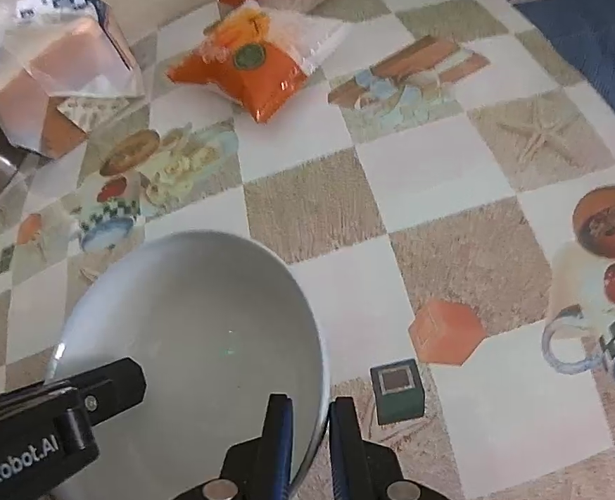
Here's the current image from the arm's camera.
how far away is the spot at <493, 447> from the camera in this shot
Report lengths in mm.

Relative to the camera, the spot at <493, 447> sits at a depth of 146mm.

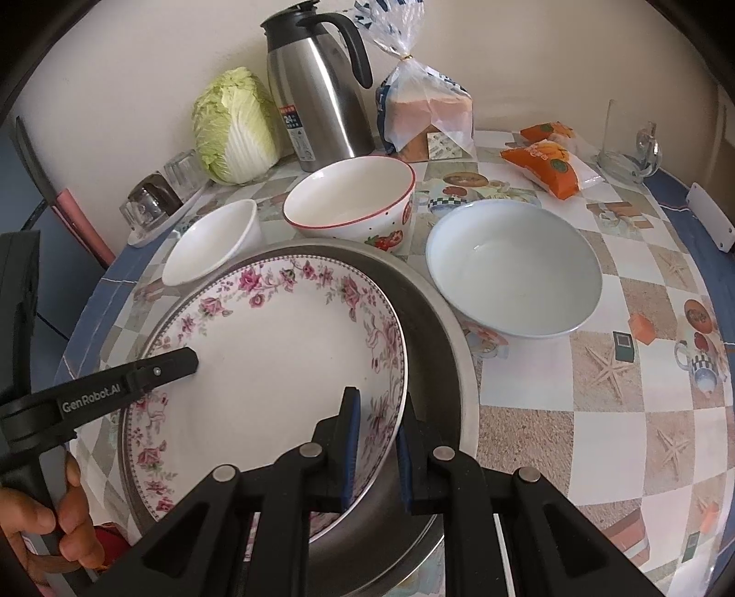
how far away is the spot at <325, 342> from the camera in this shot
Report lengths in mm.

Relative to the camera, the spot at <325, 342> sits at a depth of 163mm.

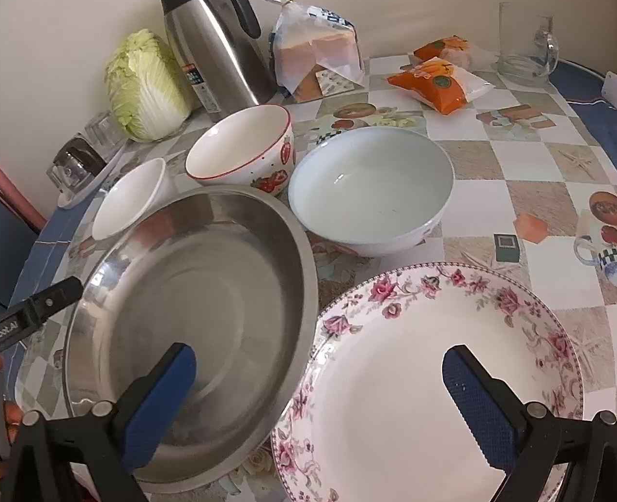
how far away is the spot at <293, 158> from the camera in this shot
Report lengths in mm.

Relative to the camera, the spot at <293, 158> sits at a depth of 278mm.

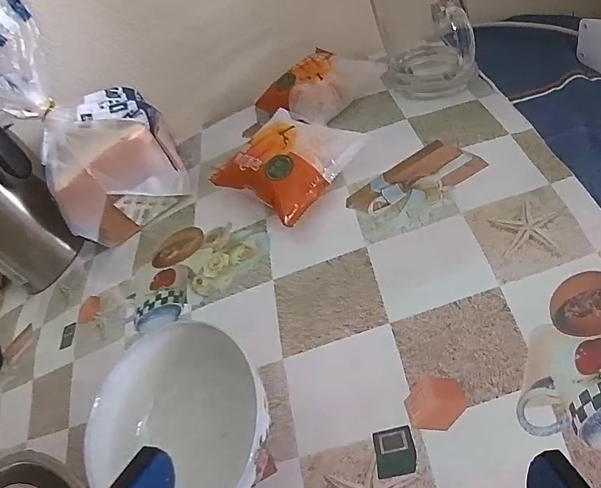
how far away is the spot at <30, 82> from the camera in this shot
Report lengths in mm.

Relative to the camera, the spot at <30, 82> sits at a depth of 300mm.

